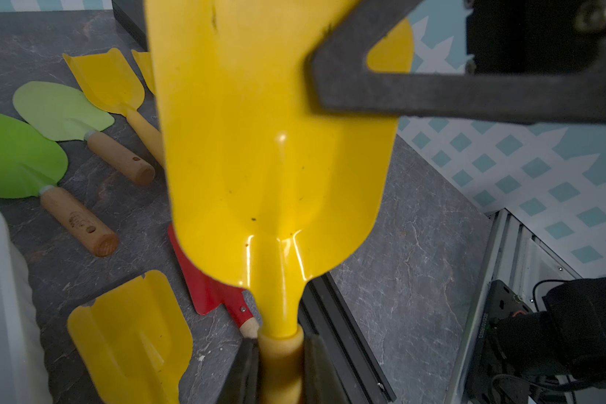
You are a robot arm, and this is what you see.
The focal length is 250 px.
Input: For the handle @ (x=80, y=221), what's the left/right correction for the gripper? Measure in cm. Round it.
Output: 17 centimetres left.
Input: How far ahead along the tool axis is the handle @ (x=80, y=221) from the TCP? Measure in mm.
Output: 119 millimetres.
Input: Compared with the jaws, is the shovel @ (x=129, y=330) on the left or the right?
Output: Left.
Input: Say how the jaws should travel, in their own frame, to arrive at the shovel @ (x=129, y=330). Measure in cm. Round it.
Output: 12 centimetres left, 8 centimetres down, 7 centimetres forward.
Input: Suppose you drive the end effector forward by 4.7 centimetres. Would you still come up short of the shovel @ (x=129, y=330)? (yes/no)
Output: Yes.
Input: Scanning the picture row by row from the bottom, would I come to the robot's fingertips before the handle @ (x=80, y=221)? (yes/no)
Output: Yes.
